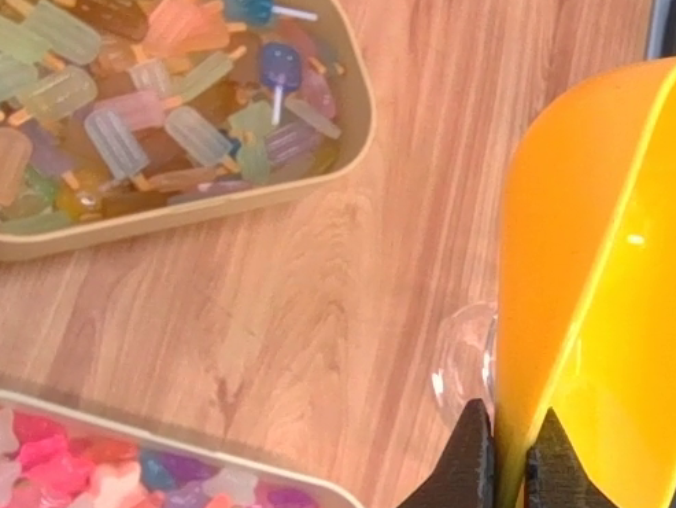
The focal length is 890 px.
What is the distance between point (369, 489) and point (669, 341), measured point to point?
A: 3.7 inches
B: 5.2 inches
C: 7.4 inches
D: 10.4 inches

D: 10.4 inches

Distance of point (252, 122) from the lens?
A: 24.1 inches
B: 16.0 inches

B: 16.0 inches

Compute the depth of point (381, 125) in camera coordinates.
A: 18.3 inches
B: 38.1 inches
C: 8.8 inches

A: 18.3 inches

Quick one: depth of point (369, 489)?
A: 16.4 inches
B: 51.2 inches
C: 28.9 inches
D: 90.5 inches

A: 16.4 inches

Give me the range from the camera to point (309, 360).
A: 16.4 inches
B: 25.0 inches

A: 16.4 inches

What's the depth of point (111, 15) in this frame?
A: 15.3 inches
B: 5.9 inches
C: 24.7 inches
D: 9.5 inches

A: 15.3 inches

